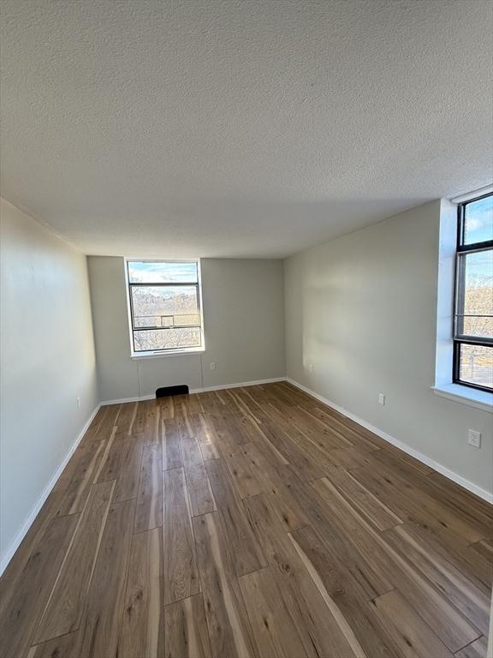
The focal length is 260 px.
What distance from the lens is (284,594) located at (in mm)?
1318

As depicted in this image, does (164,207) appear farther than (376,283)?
No

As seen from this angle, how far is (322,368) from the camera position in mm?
3854

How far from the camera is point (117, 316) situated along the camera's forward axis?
4.02 metres

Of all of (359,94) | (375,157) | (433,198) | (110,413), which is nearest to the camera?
(359,94)

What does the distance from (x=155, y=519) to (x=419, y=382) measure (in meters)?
2.44

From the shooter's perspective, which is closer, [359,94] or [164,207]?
[359,94]

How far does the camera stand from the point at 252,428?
123 inches

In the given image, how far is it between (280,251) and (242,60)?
3.27m

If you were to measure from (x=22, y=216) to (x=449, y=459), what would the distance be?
12.9ft

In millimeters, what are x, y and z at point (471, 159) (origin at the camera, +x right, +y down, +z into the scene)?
(1325, -997, 1543)

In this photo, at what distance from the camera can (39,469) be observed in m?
2.02

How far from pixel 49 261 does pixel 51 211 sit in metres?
0.60

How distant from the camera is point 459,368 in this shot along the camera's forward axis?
7.47 ft

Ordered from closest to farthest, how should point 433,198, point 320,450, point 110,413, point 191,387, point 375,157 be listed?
point 375,157 < point 433,198 < point 320,450 < point 110,413 < point 191,387

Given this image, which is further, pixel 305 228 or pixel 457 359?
pixel 305 228

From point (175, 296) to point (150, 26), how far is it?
3754mm

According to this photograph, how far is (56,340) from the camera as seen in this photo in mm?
2496

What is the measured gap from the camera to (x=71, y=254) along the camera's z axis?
10.4ft

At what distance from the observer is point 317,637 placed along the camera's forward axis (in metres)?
1.15

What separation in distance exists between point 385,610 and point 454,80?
227 cm

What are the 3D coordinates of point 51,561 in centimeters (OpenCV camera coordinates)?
(-115, 137, 154)

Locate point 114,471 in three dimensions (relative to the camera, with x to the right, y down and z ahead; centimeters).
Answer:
(-121, 130, 239)
